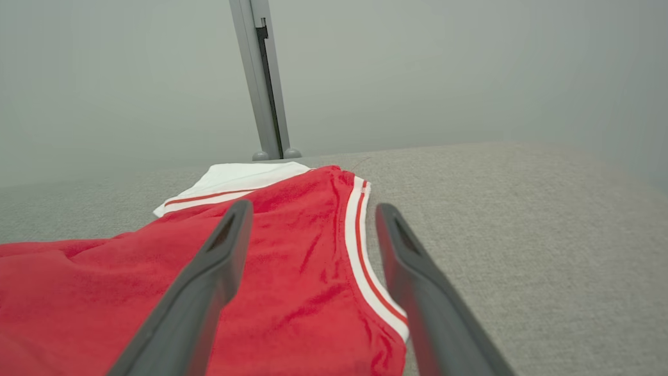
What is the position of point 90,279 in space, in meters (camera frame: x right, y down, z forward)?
(-0.159, 0.060, 0.192)

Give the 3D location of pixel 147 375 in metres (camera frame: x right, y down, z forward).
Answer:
(-0.032, 0.033, 0.051)

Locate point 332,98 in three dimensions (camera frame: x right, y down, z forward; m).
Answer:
(-0.004, -0.176, 0.621)

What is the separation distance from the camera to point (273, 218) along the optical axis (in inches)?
9.92

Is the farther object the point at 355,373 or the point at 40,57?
the point at 40,57

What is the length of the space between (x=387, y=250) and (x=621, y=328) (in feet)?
0.56

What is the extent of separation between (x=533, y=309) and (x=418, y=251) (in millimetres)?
143

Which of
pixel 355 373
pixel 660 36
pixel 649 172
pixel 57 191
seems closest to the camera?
pixel 355 373

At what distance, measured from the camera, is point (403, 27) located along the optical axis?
55.6cm

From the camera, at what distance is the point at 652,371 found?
149 millimetres

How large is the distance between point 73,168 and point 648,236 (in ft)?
3.15

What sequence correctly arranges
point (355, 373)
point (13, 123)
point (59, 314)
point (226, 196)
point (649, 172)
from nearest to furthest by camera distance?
point (355, 373) → point (59, 314) → point (226, 196) → point (13, 123) → point (649, 172)

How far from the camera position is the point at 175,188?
341 mm

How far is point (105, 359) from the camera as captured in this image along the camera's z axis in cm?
16.0

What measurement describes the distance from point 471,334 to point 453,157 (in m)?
0.32

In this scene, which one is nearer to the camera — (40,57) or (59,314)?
(59,314)

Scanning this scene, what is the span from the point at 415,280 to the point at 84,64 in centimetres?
74.8

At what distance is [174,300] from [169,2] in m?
0.63

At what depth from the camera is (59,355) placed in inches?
6.29

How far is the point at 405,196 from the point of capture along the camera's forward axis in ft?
0.96

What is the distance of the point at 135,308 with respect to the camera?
7.36 inches

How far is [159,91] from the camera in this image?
603 millimetres

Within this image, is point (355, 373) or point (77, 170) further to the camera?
point (77, 170)
